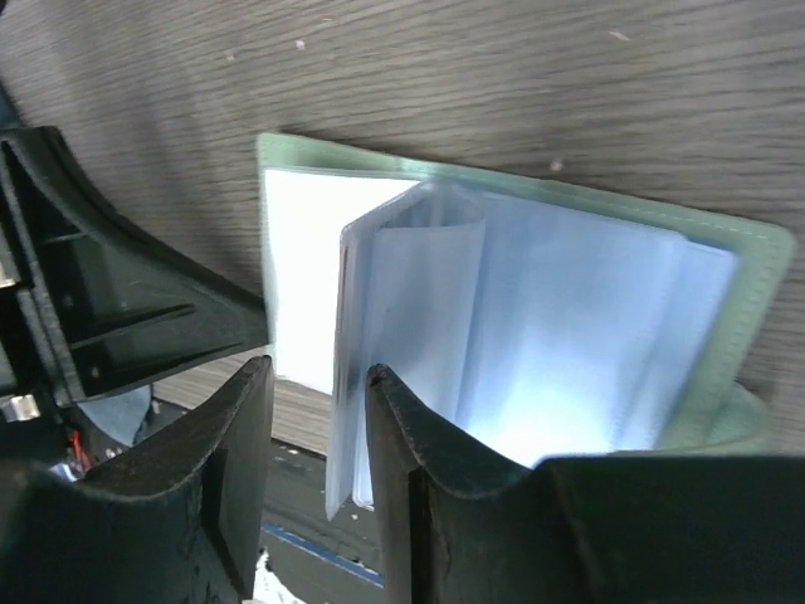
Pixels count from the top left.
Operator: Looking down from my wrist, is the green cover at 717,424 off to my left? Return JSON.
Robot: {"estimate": false}
